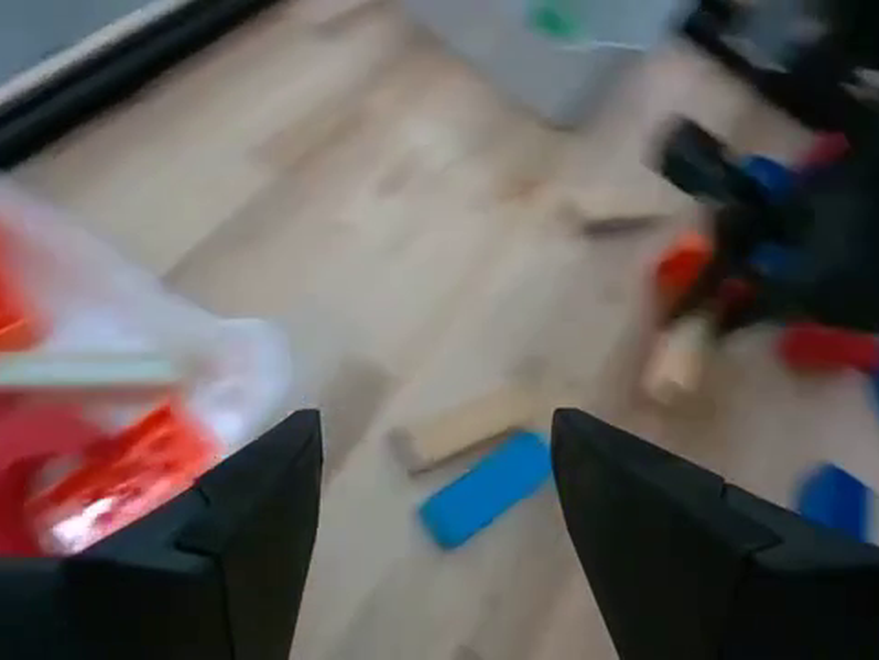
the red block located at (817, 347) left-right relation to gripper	Right.
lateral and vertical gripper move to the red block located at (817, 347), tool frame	Right 28.7 cm, then down 8.9 cm.
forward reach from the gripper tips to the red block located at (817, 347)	27.9 cm.
